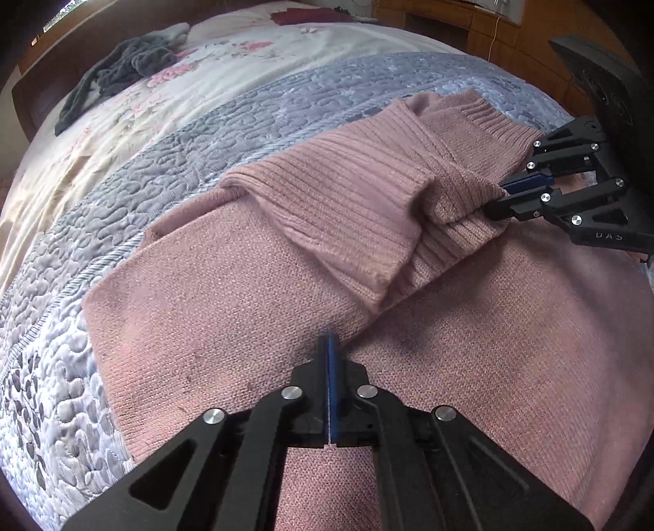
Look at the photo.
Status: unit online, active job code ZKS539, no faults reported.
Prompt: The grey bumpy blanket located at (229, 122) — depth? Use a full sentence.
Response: The camera is separated from the grey bumpy blanket located at (229, 122) by 10.2in.

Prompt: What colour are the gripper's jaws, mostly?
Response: Mostly black

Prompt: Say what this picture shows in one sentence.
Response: Two black grippers are positioned around a pink knitted garment lying on a quilted bed.

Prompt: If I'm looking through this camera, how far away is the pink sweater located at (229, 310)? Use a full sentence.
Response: Seen from the camera, the pink sweater located at (229, 310) lies at a depth of 5.2in.

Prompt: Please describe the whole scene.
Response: A pink knitted garment lies partly folded on a bed with a quilted grey-blue cover. Black gripper jaws reach in from the bottom and the right side. Behind it are pale floral bedding, a dark grey cloth and wooden furniture.

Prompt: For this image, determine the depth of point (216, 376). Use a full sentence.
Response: The distance from the camera to point (216, 376) comes out to 4.5in.

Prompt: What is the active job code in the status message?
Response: ZKS539

